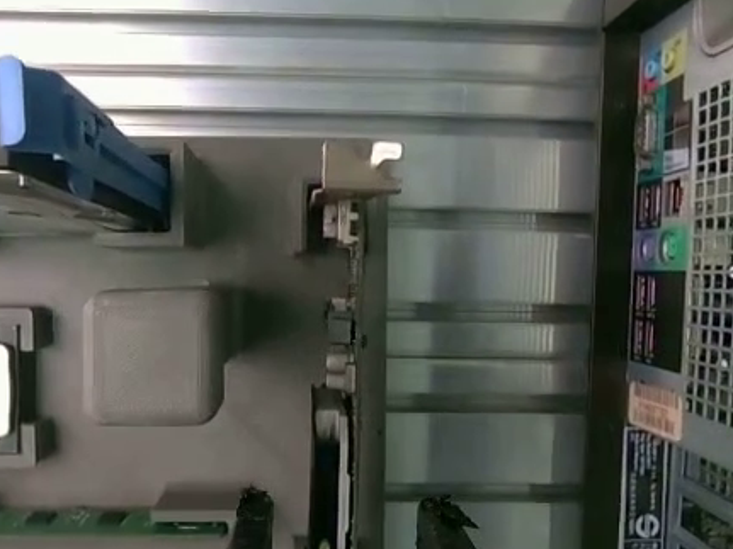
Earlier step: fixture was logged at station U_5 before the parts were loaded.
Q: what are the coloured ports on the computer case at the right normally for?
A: They're for plugging in peripherals like a keyboard, mouse, speakers or USB devices.
Q: Which one is less deep in the scene, the spot @ <337, 475> or the surface at <405, 92>? Return JSON.
A: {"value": "spot @ <337, 475>"}
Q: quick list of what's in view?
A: Grey fixture with computer parts, blue plastic piece, green circuit board, PC case, ridged metal surface, dark gripper tips
Q: Measure how far the tray @ <29, 279> and the spot @ <337, 475> are from each other. I need it in m. Return JSON.
A: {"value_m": 0.158}
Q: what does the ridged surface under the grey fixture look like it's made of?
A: Metal, probably aluminum
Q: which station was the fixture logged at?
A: Station U_5
